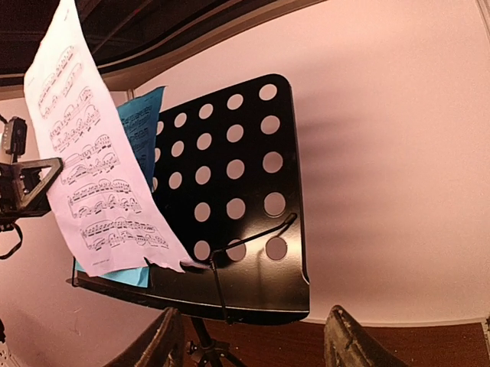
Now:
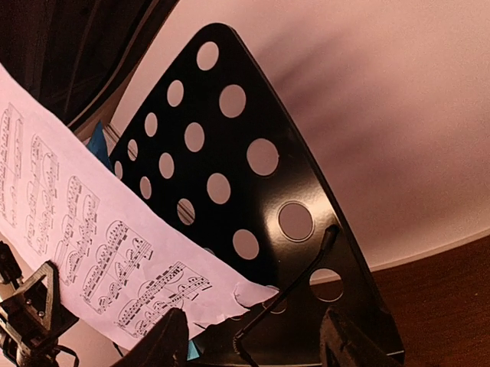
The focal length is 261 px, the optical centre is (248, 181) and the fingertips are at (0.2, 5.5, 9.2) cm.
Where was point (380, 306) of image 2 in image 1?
[305, 274]
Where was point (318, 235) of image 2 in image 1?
[284, 216]
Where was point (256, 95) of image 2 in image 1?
[285, 129]
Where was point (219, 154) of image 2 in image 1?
[246, 149]
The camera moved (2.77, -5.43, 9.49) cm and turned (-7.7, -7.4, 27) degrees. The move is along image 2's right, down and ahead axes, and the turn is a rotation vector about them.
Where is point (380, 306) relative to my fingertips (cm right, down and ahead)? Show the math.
Same point in image 1: (305, 274)
Lens distortion: too large to triangulate
Depth ≈ 12.3 cm
Right of the camera ≈ 7.5 cm
Down from the camera ≈ 7.1 cm
From the fingertips = (right, down, depth) − fingertips = (7.5, 7.1, 12.3) − (0.2, 5.5, 9.2) = (7.3, 1.6, 3.1) cm
Is that point where the fingertips would close? no
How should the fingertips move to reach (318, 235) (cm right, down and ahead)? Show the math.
Same point in image 1: (284, 216)
Lens distortion: small
With the camera's turn undone = (284, 216) rotated by (7.7, 7.4, -27) degrees = (322, 154)
Shift in y = 154 − 235 = -81 px
Pixels from centre = 154 − 181 = -27 px
Depth = (focal length × move down − pixels from centre × move ahead) ÷ shift = (261 × (-5.43) − (-27) × 9.49) ÷ (-81) = (-1417.23 − (-256.23)) ÷ (-81) = -1161 ÷ (-81) = 14.3 cm
Right of the camera ≈ 4.0 cm
Down from the camera ≈ 3.1 cm
From the fingertips = (right, down, depth) − fingertips = (4.0, 3.1, 14.3) − (0.2, 5.5, 9.2) = (3.8, -2.4, 5.1) cm
Is that point where the fingertips would close? no
